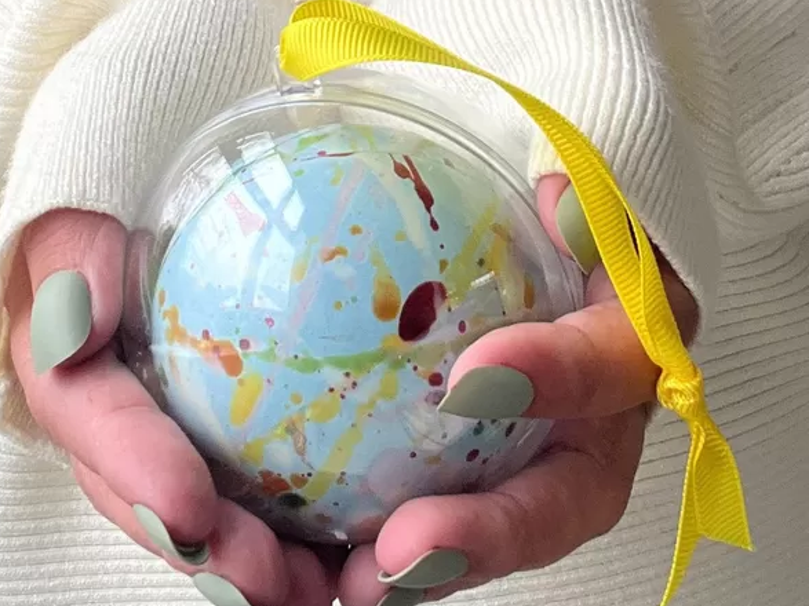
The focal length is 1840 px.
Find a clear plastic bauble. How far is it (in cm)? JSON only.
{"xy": [336, 302], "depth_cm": 30.8}
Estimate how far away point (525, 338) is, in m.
0.309
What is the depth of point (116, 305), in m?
0.333
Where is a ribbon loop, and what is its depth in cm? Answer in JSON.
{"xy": [611, 230], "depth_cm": 32.1}
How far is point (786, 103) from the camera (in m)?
0.440
